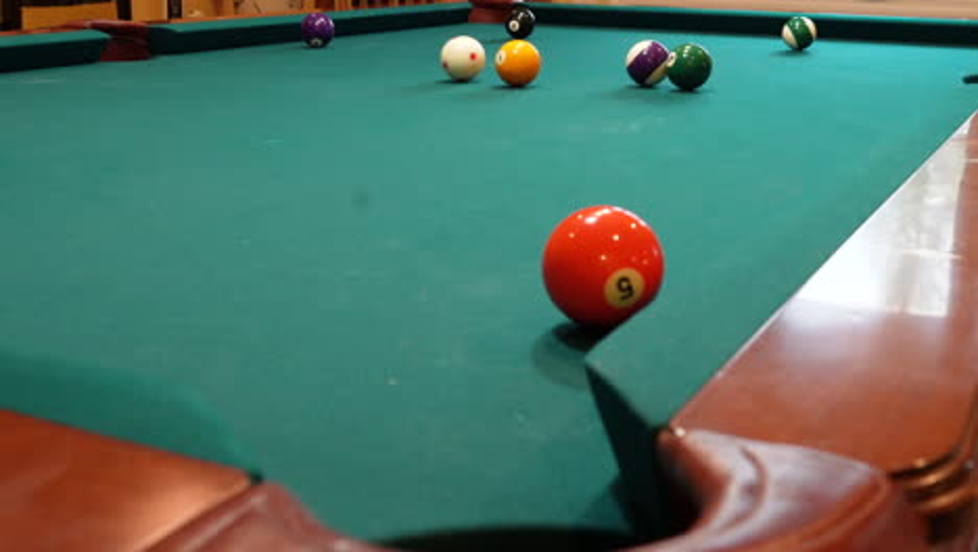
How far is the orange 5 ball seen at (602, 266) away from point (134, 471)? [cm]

29.8 cm

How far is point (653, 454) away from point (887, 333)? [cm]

11.8 cm

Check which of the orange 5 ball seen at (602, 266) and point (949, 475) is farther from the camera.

the orange 5 ball seen at (602, 266)

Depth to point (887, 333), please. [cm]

65.4 cm

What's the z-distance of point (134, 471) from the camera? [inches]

22.0 in

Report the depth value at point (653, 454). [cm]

59.9 cm

